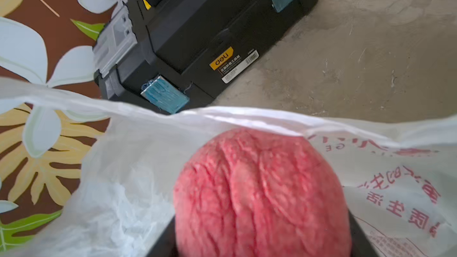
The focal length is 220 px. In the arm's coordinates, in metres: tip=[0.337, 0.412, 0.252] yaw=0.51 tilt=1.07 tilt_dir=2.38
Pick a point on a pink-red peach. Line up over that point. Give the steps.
Pink-red peach: pixel (262, 198)
Going straight down, the gripper lands at: (241, 220)
Error right in the picture ~ 0.021 m
Error up in the picture ~ 0.005 m
Picture right, in the arm's axes = (cos(yaw), sin(yaw)) = (cos(0.51), sin(0.51)) = (0.873, 0.488)
Picture up, in the arm's axes = (-sin(yaw), cos(yaw)) = (-0.488, 0.873)
Move = error right * picture right + error up * picture up = 0.021 * (0.873, 0.488) + 0.005 * (-0.488, 0.873) = (0.016, 0.015) m
Goal = tip + move = (0.337, 0.412) + (0.016, 0.015) = (0.353, 0.427) m
Length of the move = sqrt(0.016**2 + 0.015**2) = 0.022 m
Lined up to begin with (within 0.02 m)? 0.022 >= 0.02, so no
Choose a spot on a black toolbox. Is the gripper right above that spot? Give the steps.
Black toolbox: pixel (216, 4)
Going straight down, the gripper lands at: (241, 220)
Error right in the picture ~ -0.084 m
Error up in the picture ~ 0.269 m
Picture right, in the arm's axes = (cos(yaw), sin(yaw)) = (cos(0.51), sin(0.51)) = (0.873, 0.488)
Picture up, in the arm's axes = (-sin(yaw), cos(yaw)) = (-0.488, 0.873)
Move = error right * picture right + error up * picture up = -0.084 * (0.873, 0.488) + 0.269 * (-0.488, 0.873) = (-0.205, 0.194) m
Goal = tip + move = (0.337, 0.412) + (-0.205, 0.194) = (0.132, 0.606) m
Length of the move = sqrt((-0.205)**2 + 0.194**2) = 0.282 m
Lined up (within 0.02 m)? 0.282 >= 0.02, so no
